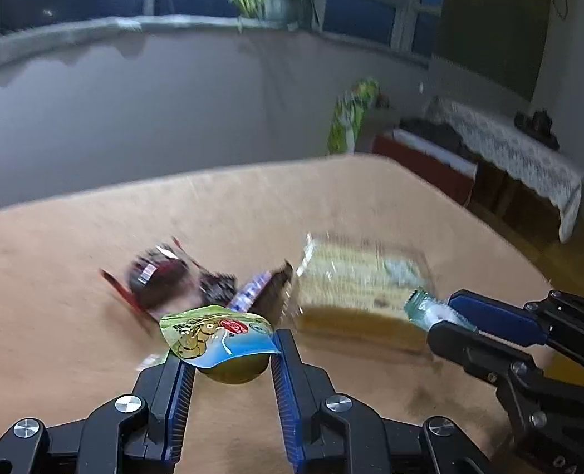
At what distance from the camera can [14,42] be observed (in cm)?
43.2

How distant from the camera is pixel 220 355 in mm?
96

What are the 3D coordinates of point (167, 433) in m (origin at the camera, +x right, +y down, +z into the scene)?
(-0.027, 0.046, 0.067)

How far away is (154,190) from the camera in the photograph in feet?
1.196

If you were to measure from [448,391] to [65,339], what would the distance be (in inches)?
10.94

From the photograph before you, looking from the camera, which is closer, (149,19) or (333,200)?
(333,200)

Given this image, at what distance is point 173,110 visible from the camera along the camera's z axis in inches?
29.16

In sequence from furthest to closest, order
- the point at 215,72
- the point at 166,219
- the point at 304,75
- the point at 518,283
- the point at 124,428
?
the point at 304,75
the point at 215,72
the point at 518,283
the point at 166,219
the point at 124,428

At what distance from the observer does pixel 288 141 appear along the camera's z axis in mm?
1006

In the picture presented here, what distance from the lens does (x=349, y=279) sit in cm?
25.2

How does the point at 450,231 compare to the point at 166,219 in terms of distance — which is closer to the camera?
the point at 166,219

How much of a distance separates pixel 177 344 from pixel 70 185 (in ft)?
2.517

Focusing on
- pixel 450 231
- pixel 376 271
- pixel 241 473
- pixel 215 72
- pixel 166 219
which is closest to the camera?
pixel 241 473

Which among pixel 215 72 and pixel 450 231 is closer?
pixel 450 231

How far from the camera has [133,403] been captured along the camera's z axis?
70mm

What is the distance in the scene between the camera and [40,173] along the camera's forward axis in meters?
0.617

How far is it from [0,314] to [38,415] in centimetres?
9.8

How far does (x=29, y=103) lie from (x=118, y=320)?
62.5 cm

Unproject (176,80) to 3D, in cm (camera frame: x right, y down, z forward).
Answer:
(-25.5, -36.6, 70.4)

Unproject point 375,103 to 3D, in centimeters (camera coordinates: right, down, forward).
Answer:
(27.4, -41.6, 100.6)

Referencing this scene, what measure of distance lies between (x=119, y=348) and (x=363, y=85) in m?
1.014

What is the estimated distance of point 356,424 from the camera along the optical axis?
0.233 ft

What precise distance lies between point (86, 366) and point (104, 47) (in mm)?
675
